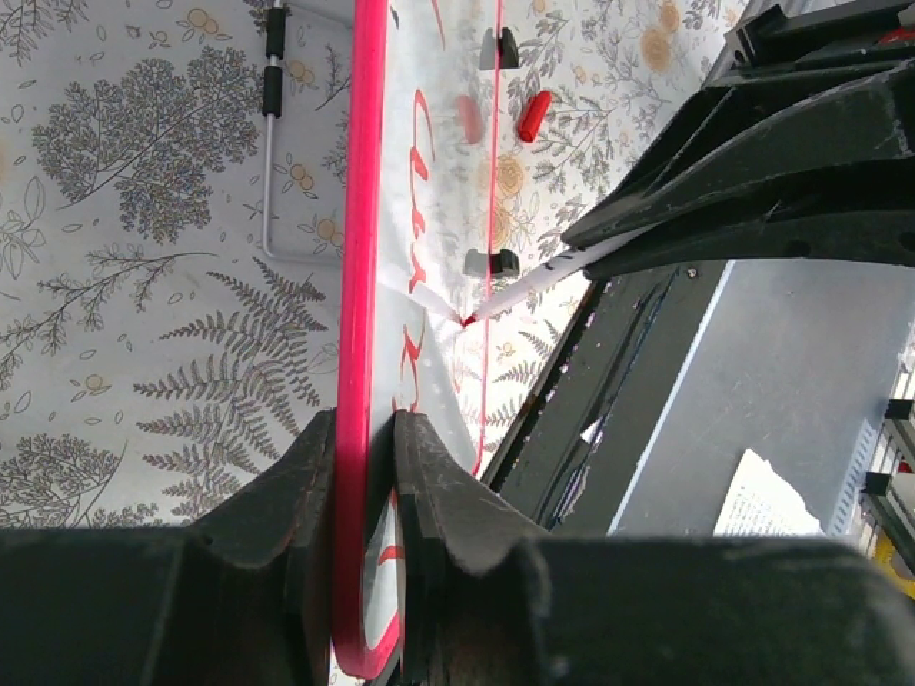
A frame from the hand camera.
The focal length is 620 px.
(1) Give a pixel on the marker, and its distance along the optical axis in centimetres.
Solution: column 532, row 282, 26.1 cm
